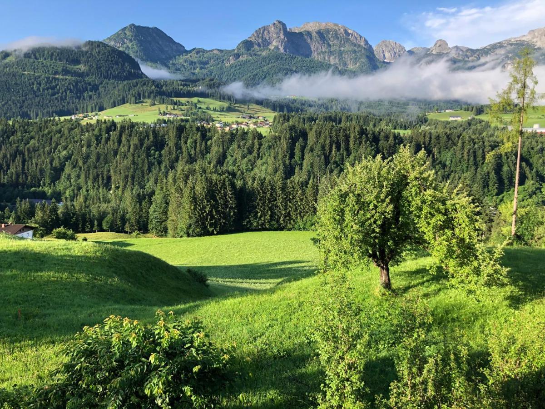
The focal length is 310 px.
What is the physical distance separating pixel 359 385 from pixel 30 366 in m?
10.8

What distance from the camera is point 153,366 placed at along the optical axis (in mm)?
5551

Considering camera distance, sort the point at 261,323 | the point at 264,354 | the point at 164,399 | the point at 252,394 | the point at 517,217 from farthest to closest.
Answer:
1. the point at 517,217
2. the point at 261,323
3. the point at 264,354
4. the point at 252,394
5. the point at 164,399

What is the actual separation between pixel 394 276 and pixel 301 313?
7436 mm

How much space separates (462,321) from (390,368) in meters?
5.30

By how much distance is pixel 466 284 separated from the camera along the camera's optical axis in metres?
13.6

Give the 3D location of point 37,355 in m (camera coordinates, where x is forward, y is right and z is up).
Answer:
(11.28, -8.59, -5.51)

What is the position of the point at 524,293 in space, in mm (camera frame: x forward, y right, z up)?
(15102, 12304, -4338)

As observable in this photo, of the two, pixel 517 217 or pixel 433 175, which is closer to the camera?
pixel 433 175

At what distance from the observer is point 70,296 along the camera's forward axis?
1920 cm

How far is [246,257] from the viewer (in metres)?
62.5

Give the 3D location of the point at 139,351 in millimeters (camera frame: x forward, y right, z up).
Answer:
(5859, -2518, -2794)

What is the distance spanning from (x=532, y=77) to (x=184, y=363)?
31.0 meters

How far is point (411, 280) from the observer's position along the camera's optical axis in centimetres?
1844

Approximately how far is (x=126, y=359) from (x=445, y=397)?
647 centimetres

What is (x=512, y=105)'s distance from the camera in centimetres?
2500

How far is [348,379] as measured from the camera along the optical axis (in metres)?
7.12

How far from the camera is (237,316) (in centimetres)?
1584

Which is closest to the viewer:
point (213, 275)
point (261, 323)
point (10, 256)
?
point (261, 323)

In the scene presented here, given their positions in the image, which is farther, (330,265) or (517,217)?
(517,217)

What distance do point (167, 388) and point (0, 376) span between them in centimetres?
843

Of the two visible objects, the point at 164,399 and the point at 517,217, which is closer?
the point at 164,399

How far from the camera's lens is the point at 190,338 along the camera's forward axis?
6340 millimetres
